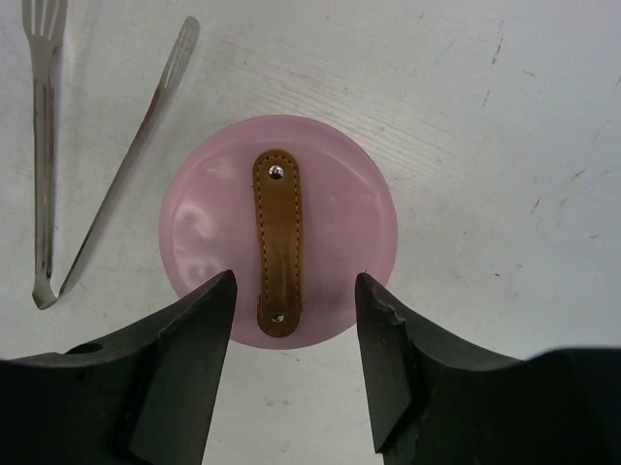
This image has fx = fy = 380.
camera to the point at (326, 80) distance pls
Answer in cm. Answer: That's 30.8 centimetres.
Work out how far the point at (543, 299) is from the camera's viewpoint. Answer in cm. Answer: Estimated at 35.3 centimetres.
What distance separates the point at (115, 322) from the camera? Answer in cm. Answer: Looks like 35.3 centimetres.
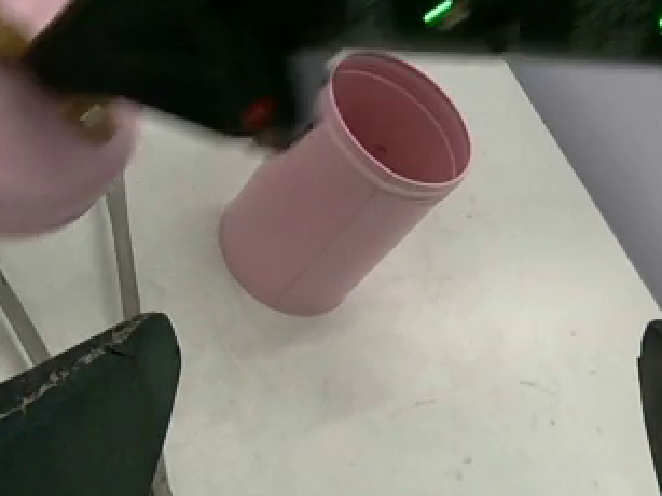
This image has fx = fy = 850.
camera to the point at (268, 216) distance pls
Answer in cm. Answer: That's 53.7 centimetres.
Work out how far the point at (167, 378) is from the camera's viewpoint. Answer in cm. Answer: Estimated at 15.5 centimetres.
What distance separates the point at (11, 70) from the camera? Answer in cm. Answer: Looks like 28.2 centimetres.
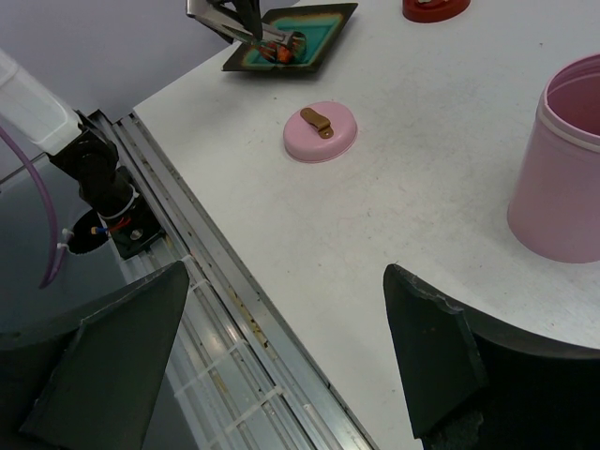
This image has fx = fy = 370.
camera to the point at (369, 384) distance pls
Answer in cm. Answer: That's 34.1 centimetres.
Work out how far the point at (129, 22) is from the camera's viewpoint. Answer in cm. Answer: Estimated at 70.9 centimetres.
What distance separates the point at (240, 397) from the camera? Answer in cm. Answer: Looks like 37.1 centimetres.
